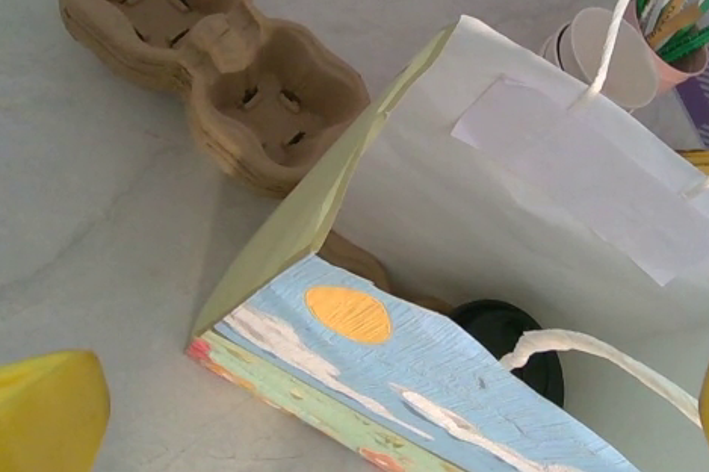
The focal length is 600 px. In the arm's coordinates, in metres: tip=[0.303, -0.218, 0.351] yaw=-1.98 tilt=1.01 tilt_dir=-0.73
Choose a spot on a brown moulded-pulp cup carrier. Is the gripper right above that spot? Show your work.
Brown moulded-pulp cup carrier: pixel (198, 44)
Spot straight below the gripper: (161, 443)
Gap right in the image ≈ -0.025 m (as if seen from straight overhead; perspective puts the point's pixel right of the landing spot)
Gap up in the image ≈ 0.229 m
Image right, in the arm's axes = (cos(yaw), sin(yaw)) = (cos(-1.98), sin(-1.98)) = (-0.398, -0.917)
Image up, in the arm's axes = (-sin(yaw), cos(yaw)) = (0.917, -0.398)
Move = gap right · image right + gap up · image up = -0.025 · (-0.398, -0.917) + 0.229 · (0.917, -0.398) = (0.220, -0.068) m
Goal = tip + move = (0.303, -0.218) + (0.220, -0.068) = (0.523, -0.286) m
Distance to move = √(0.220² + (-0.068)²) = 0.230 m
Lined up (within 0.02 m)? 0.230 ≥ 0.02, so no
